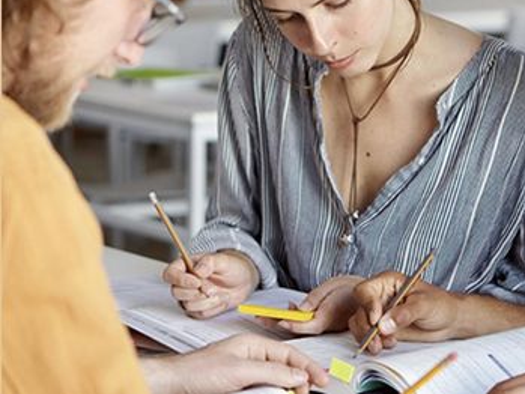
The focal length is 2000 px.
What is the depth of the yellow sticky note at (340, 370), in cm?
210.1
